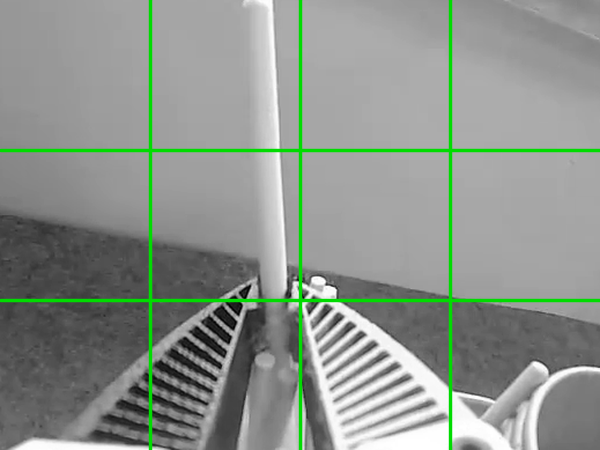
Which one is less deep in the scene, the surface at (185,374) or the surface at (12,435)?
surface at (185,374)
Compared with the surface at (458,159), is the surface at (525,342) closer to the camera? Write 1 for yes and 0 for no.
0
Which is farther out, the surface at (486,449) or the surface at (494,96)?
surface at (494,96)
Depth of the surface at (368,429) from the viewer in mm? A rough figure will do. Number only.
82
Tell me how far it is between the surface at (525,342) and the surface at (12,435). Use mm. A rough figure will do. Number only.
388
